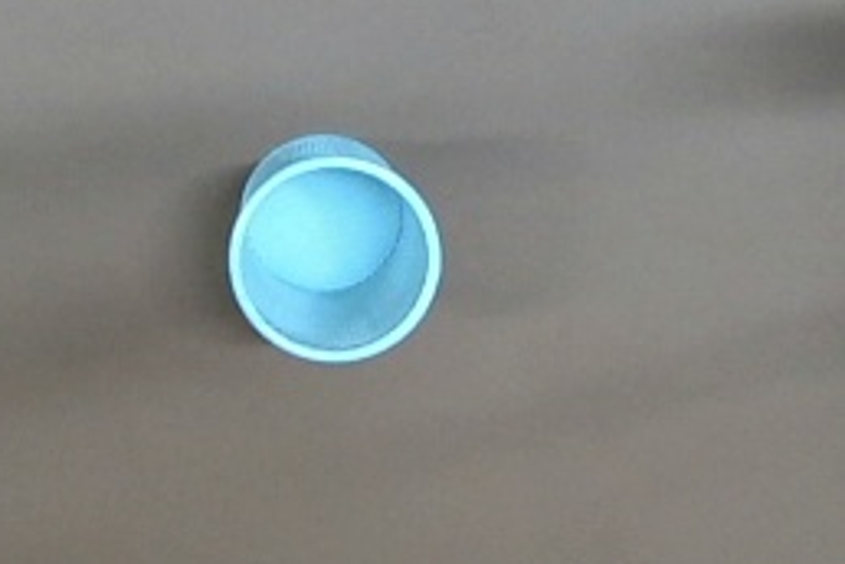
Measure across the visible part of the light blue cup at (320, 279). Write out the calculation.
True size ~ 9.4 cm
Endpoints: (285, 350), (382, 156)
Apparent size = sqrt((382 - 285)**2 + (350 - 156)**2) = 217 px
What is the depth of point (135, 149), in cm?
62.6
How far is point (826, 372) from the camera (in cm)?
64.3
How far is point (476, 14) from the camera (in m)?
0.614
